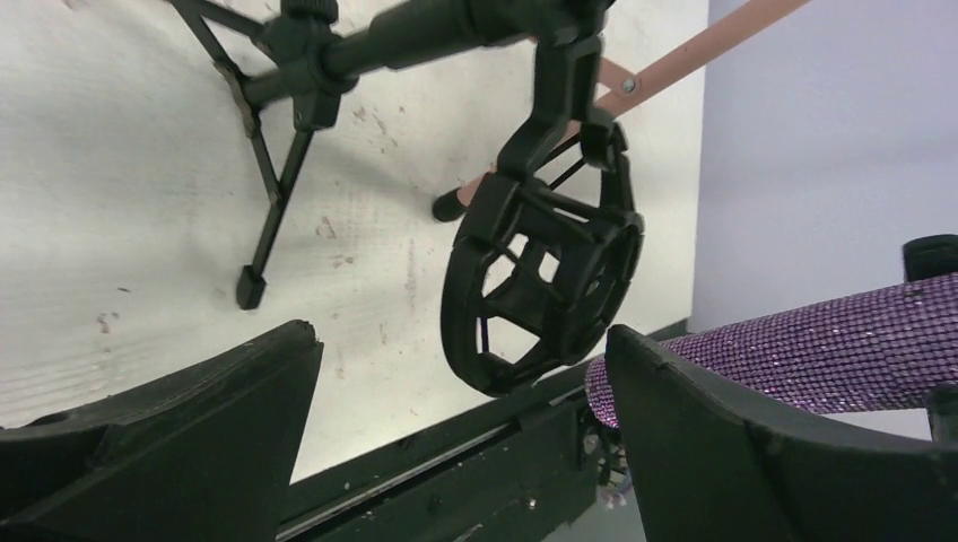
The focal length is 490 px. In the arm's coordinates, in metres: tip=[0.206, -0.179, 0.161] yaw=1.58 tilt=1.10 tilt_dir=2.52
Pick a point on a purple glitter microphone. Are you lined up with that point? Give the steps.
Purple glitter microphone: pixel (856, 352)
Where the gripper would land if lowered vertically: (246, 292)
Gap right in the image ≈ 0.086 m
Gap up in the image ≈ -0.007 m
Image right, in the arm's axes = (cos(yaw), sin(yaw)) = (cos(1.58), sin(1.58)) = (-0.009, 1.000)
Image up, in the arm's axes = (-sin(yaw), cos(yaw)) = (-1.000, -0.009)
Move = gap right × image right + gap up × image up = 0.086 × (-0.009, 1.000) + (-0.007) × (-1.000, -0.009) = (0.006, 0.086) m
New position = tip + move = (0.206, -0.179) + (0.006, 0.086) = (0.212, -0.093) m
Distance to move = √(0.006² + 0.086²) = 0.086 m
Lined up (within 0.02 m)? 0.086 ≥ 0.02, so no
